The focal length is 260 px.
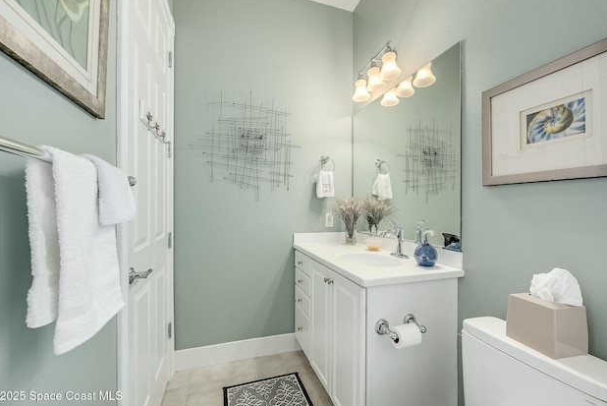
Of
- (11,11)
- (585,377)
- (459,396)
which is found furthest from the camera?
(459,396)

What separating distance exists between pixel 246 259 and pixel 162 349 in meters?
0.77

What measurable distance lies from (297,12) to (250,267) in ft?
7.03

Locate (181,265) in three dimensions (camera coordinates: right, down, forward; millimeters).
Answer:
(-894, 460, 1910)

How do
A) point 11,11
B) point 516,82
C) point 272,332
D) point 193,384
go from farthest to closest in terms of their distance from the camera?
point 272,332 > point 193,384 > point 516,82 > point 11,11

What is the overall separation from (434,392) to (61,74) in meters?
1.81

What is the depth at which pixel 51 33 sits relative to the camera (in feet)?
1.86

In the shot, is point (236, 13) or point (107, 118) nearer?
point (107, 118)

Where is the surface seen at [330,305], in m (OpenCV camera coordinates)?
(0.15, 0.57, 1.45)

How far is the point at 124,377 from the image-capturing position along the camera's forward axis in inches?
37.8

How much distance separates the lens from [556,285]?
860mm

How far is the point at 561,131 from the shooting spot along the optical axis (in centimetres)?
93

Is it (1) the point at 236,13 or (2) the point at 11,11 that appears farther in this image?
(1) the point at 236,13

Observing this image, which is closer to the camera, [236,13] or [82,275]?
[82,275]

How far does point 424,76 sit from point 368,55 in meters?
0.76

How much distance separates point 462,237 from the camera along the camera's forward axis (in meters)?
1.31

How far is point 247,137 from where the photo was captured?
2049 mm

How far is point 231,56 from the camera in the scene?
6.66ft

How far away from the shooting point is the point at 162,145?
161 centimetres

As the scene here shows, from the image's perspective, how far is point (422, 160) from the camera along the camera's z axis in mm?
1590

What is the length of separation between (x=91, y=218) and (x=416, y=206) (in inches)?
62.7

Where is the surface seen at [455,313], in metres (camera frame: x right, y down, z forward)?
(0.76, 0.55, 1.30)

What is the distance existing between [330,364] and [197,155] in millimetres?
1633
